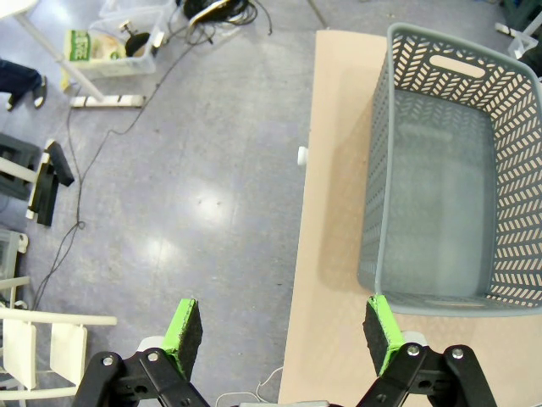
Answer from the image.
i need the depth for the spot at pixel (241,253)
[meters]
1.24 metres.

Estimate depth: the spot at pixel (339,29). [meters]
1.41 metres.

The spot at pixel (160,247) — depth in meters?
1.27 metres.

I want to know how far the spot at pixel (207,303) is from the camera. [meters]
1.21 metres.

The spot at pixel (140,270) and the spot at pixel (160,247): distance in meters?
0.15 metres.

So how far away from us is the spot at pixel (140,270) in this picture in meters?
1.26 metres.

